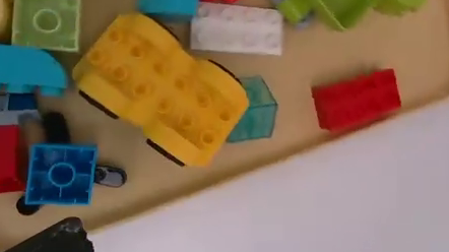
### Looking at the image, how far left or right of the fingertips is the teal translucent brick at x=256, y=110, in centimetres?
1.3 to the left

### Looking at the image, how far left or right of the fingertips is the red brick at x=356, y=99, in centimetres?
5.8 to the right

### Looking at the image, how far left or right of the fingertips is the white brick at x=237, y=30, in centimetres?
2.7 to the left

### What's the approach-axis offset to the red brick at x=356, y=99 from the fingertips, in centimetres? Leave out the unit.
19.0

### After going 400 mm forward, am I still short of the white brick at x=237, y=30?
No.

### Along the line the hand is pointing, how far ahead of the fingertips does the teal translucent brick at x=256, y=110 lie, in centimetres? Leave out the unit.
16.0

